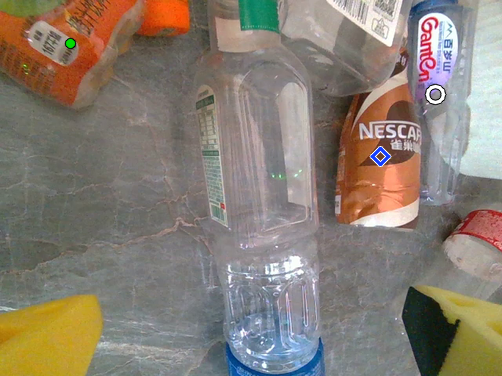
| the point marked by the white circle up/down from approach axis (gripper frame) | 3.5 cm up |
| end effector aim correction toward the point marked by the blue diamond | 8.9 cm to the right; 0.0 cm up |
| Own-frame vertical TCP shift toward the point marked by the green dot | up |
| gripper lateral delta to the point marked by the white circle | 14.2 cm to the right |
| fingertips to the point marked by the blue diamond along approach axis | 13.2 cm |
